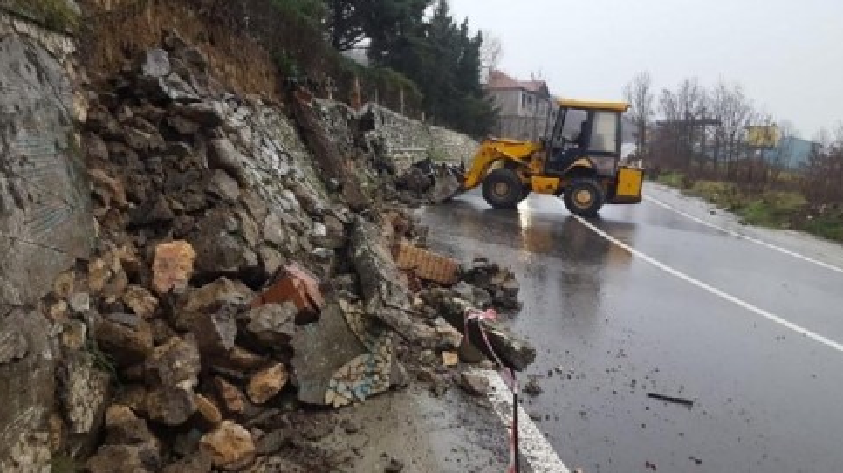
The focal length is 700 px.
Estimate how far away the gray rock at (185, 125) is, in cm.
600.0
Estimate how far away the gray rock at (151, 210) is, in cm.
510.5
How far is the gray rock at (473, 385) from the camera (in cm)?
532.4
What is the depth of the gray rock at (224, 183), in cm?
578.3
